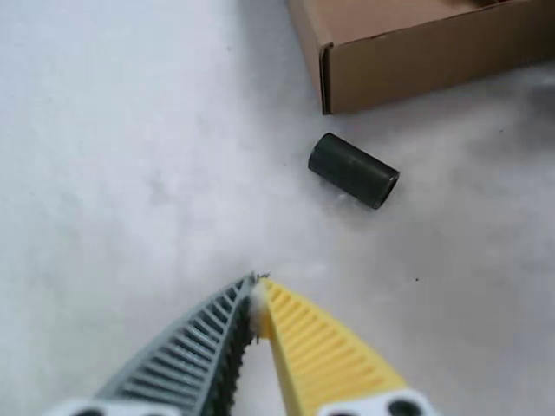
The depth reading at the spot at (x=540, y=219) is 15.8cm.
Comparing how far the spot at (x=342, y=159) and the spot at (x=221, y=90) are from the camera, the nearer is the spot at (x=342, y=159).
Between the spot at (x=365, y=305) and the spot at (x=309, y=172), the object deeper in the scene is the spot at (x=309, y=172).
